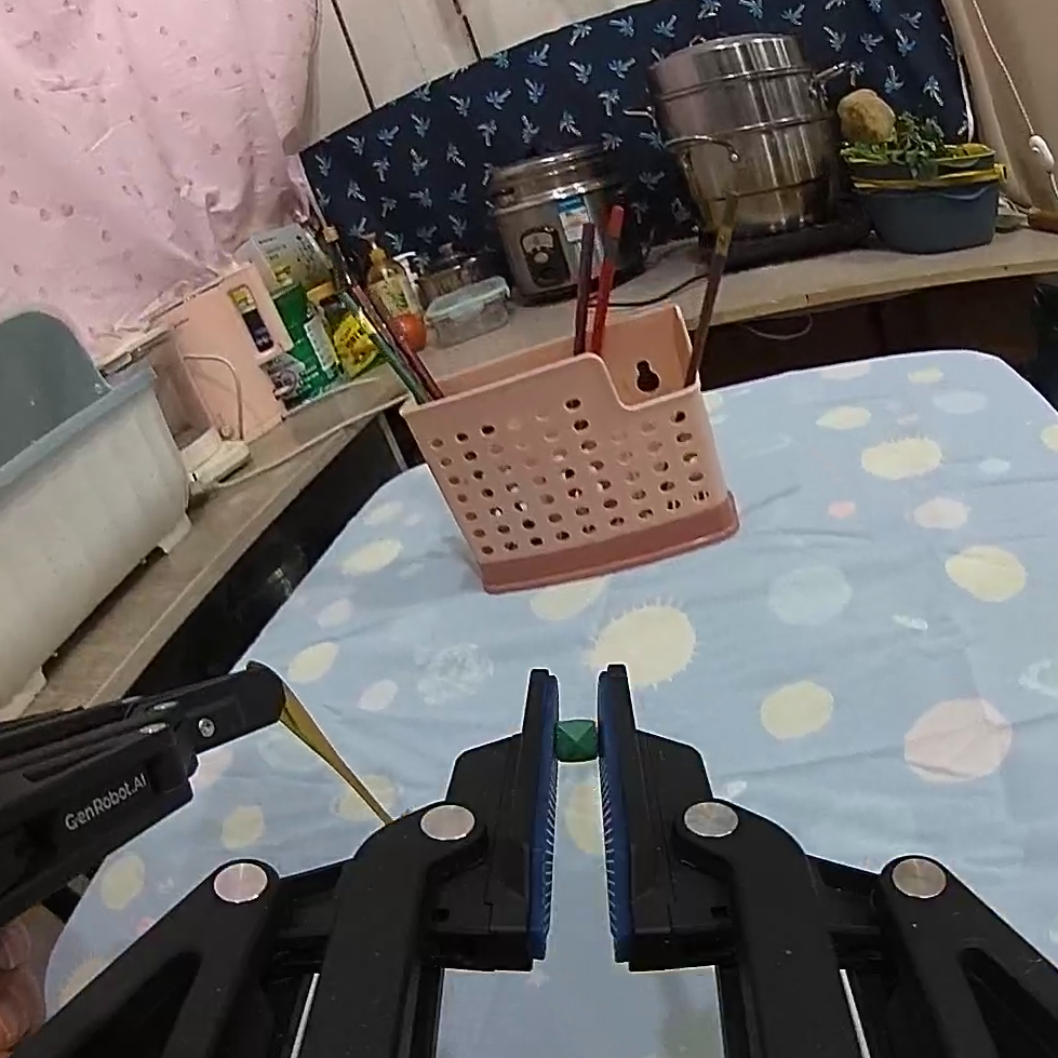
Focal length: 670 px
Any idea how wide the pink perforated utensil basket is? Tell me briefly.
roughly 7.1 in
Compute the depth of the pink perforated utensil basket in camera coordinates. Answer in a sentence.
The pink perforated utensil basket sits about 16.4 in away.
